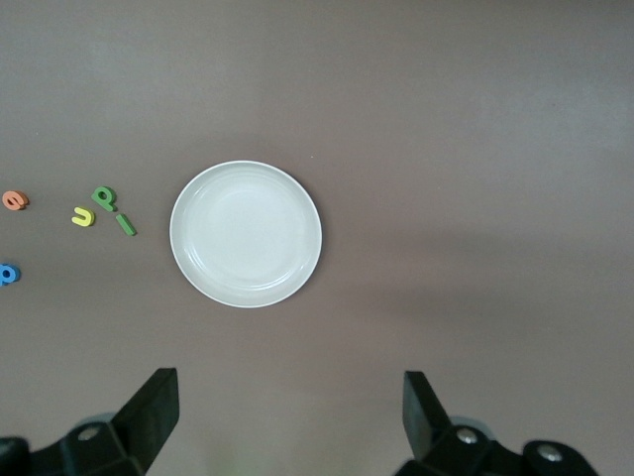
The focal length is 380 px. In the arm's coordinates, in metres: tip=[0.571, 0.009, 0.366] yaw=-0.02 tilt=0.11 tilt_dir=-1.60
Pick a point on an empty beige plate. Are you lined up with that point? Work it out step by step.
Empty beige plate: pixel (246, 233)
Where the gripper would land: (308, 225)
Error right in the picture ≈ -0.086 m
Error up in the picture ≈ -0.012 m
Picture right, in the arm's axes = (cos(yaw), sin(yaw)) = (cos(-0.02), sin(-0.02)) = (1.000, -0.020)
Picture up, in the arm's axes = (-sin(yaw), cos(yaw)) = (0.020, 1.000)
Move = error right * picture right + error up * picture up = -0.086 * (1.000, -0.020) + (-0.012) * (0.020, 1.000) = (-0.086, -0.010) m
Goal = tip + move = (0.571, 0.009) + (-0.086, -0.010) = (0.485, -0.001) m
Distance to move = sqrt((-0.086)^2 + (-0.010)^2) = 0.087 m
Lined up (within 0.02 m)? 0.087 >= 0.02, so no
